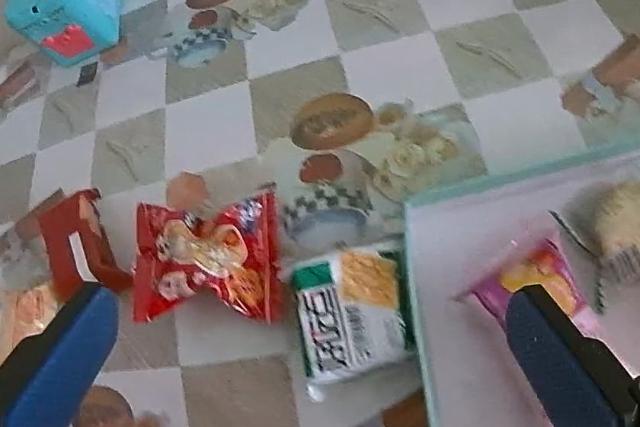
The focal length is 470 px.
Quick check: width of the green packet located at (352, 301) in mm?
55 millimetres
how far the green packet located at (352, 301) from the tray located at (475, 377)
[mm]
77 millimetres
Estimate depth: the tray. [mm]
209 millimetres
